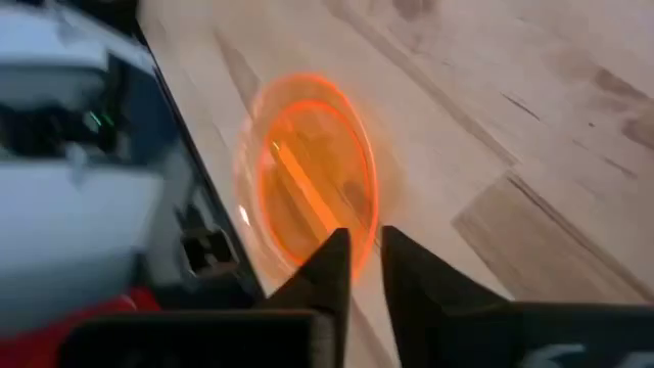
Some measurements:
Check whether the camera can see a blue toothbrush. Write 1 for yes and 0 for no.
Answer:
0
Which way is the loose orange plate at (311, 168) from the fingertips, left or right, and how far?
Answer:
That's 1.0 in to the left.
